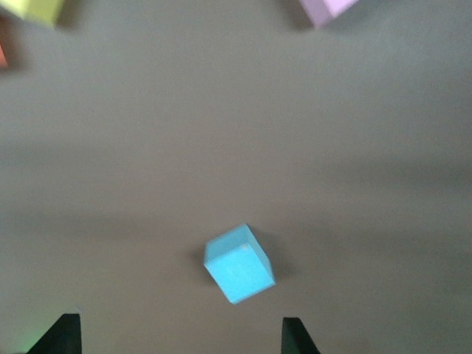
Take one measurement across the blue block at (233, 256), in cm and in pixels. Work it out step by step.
Real span ≈ 8.2 cm
Edges: (222, 235), (253, 294)
Span in pixels = sqrt((253 - 222)^2 + (294 - 235)^2) = 67 px
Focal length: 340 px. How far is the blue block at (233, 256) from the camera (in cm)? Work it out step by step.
Depth = focal length * real span / span in pixels = 340 * 8.2 / 67 = 41.6 cm
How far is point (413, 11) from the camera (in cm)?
35.7
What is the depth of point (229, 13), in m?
0.369
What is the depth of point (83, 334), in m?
0.517
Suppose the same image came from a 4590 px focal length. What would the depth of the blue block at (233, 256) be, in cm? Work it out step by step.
Depth = focal length * real span / span in pixels = 4590 * 8.2 / 67 = 561.8 cm
